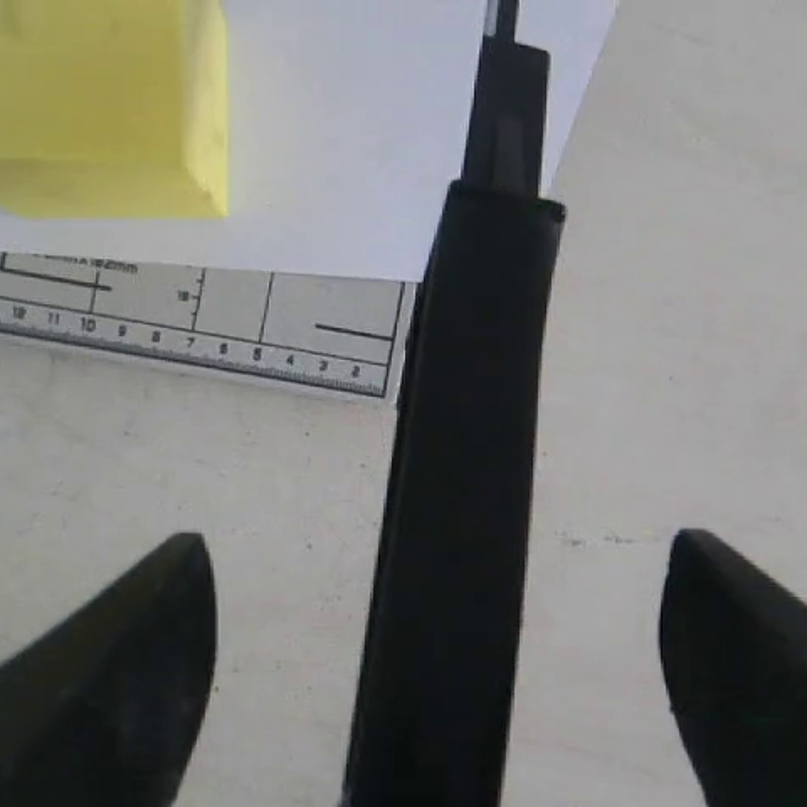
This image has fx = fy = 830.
Query: Which vertical edge of the picture, left or right, is furthest from the yellow cube seen at [61, 108]?
Result: right
Query: Quick one, camera's view: which side of the yellow cube seen at [61, 108] is farther from the gripper, right or left?
Result: left
